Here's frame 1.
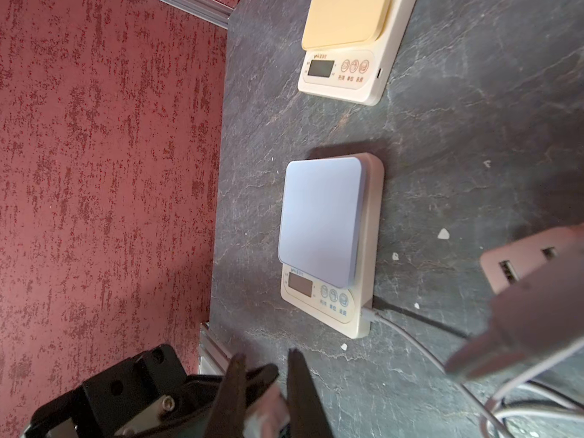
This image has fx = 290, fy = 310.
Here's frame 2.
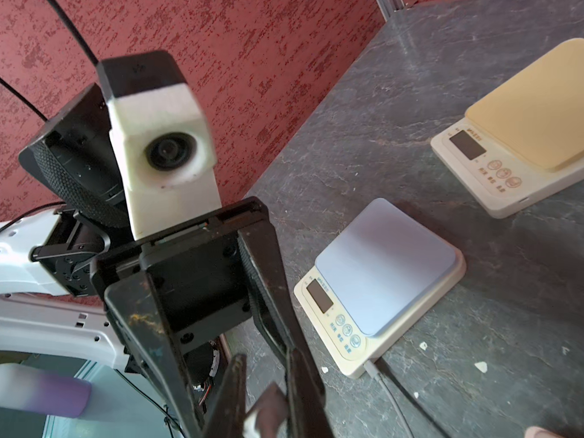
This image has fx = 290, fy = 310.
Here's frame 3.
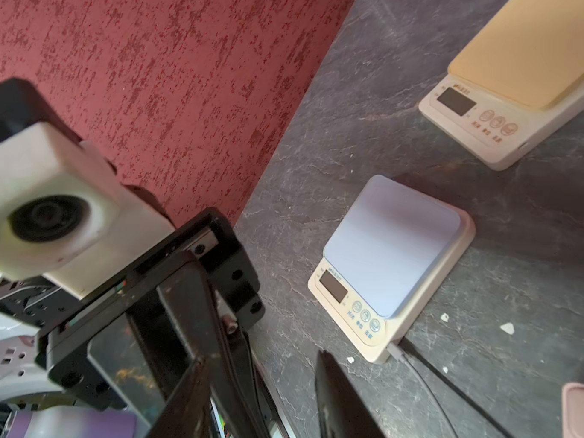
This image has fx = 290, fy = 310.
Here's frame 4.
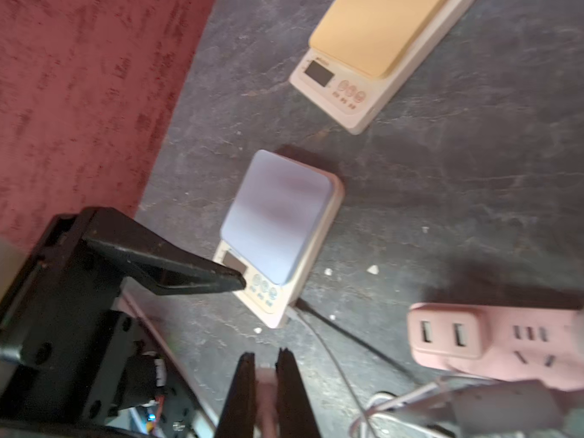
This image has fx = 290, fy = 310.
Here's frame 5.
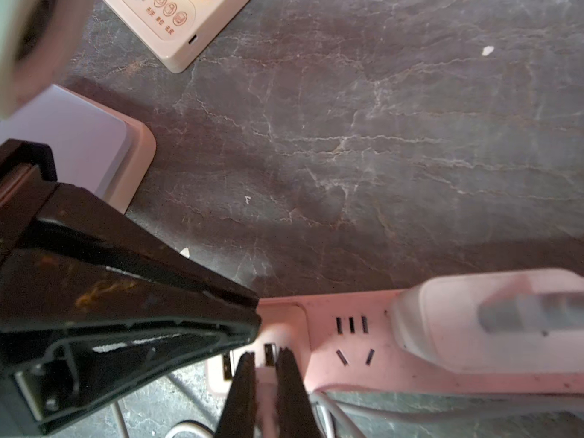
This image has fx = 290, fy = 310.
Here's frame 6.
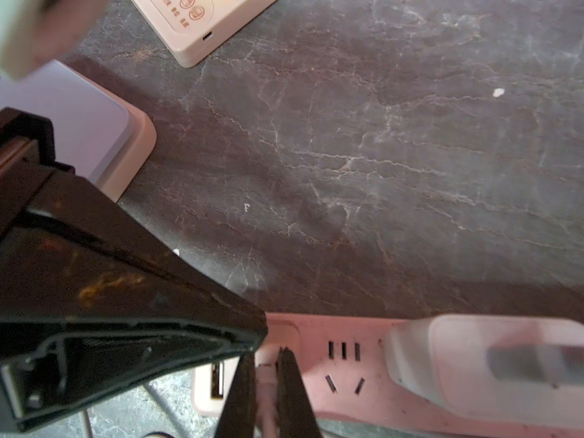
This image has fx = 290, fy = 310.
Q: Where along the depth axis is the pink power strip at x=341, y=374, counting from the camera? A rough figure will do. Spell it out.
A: One hundred forty-eight millimetres
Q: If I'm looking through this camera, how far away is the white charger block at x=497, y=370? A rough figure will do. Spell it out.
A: Ninety-two millimetres
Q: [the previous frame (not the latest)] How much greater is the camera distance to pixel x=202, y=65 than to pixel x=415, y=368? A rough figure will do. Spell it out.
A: Eighty-one millimetres
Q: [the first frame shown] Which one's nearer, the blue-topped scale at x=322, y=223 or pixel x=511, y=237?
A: Pixel x=511, y=237
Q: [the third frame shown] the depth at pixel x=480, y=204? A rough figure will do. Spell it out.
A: Three hundred twenty-one millimetres
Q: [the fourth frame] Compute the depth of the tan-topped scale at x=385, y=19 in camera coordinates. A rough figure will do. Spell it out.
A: Three hundred eleven millimetres
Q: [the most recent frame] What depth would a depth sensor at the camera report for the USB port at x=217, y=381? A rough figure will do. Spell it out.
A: One hundred forty-four millimetres
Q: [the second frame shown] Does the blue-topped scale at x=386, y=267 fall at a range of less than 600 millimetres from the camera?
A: Yep
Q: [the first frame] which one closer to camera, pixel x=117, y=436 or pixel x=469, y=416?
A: Pixel x=117, y=436
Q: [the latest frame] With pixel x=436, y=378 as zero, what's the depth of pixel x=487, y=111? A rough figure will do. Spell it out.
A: One hundred eleven millimetres
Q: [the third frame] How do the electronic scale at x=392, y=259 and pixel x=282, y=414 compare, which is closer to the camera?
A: The electronic scale at x=392, y=259
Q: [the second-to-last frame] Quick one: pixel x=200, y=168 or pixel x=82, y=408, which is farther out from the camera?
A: Pixel x=200, y=168
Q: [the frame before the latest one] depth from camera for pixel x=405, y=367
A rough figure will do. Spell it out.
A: One hundred forty-nine millimetres
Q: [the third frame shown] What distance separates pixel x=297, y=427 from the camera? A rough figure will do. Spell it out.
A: Three hundred seventy-five millimetres
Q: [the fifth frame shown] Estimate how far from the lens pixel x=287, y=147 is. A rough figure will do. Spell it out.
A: Two hundred seven millimetres
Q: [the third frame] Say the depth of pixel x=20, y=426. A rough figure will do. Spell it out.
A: Five hundred twelve millimetres
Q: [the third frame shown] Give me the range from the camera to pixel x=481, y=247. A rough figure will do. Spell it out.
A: Three hundred six millimetres
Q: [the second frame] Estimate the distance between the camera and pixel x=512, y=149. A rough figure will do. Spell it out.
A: Three hundred thirty-two millimetres
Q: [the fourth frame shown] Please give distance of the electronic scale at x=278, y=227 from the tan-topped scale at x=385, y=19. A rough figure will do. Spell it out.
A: Two hundred thirty-six millimetres
